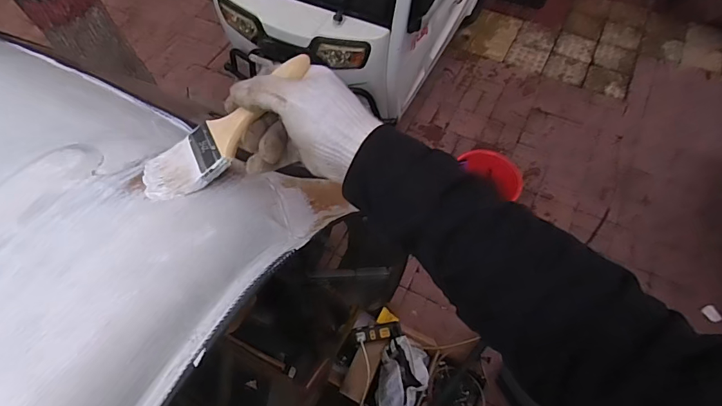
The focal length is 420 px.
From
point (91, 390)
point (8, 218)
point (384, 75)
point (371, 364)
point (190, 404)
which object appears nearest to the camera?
point (91, 390)

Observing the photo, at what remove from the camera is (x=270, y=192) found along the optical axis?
1.475 ft

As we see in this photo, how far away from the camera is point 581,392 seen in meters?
0.275

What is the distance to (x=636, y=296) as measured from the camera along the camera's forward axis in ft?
0.977

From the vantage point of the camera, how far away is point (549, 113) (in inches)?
96.65

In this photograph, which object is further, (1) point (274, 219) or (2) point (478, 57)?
(2) point (478, 57)

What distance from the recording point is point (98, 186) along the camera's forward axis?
0.361 meters

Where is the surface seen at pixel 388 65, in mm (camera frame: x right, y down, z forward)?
(114, -573, 1796)

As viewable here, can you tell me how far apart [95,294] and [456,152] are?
2233 mm

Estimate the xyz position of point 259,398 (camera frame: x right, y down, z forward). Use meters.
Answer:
(-0.267, 0.516, 1.098)

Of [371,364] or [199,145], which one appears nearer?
[199,145]

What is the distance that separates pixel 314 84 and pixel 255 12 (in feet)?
5.680

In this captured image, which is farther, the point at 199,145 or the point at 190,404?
the point at 190,404

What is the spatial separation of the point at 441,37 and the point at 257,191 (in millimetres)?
1966

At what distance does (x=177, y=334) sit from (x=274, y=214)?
150mm

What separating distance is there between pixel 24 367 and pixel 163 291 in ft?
0.326

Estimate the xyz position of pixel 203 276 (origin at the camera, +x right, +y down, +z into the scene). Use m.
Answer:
(-0.135, 0.063, 0.360)

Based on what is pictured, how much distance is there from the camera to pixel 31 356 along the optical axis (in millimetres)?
285

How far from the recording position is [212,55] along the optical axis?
103.58 inches

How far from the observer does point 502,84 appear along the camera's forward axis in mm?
2584

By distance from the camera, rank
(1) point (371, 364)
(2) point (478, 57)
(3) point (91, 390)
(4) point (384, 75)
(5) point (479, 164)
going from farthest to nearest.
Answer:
(2) point (478, 57), (5) point (479, 164), (4) point (384, 75), (1) point (371, 364), (3) point (91, 390)

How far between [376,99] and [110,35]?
1.065 metres

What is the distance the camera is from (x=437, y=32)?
2051 millimetres
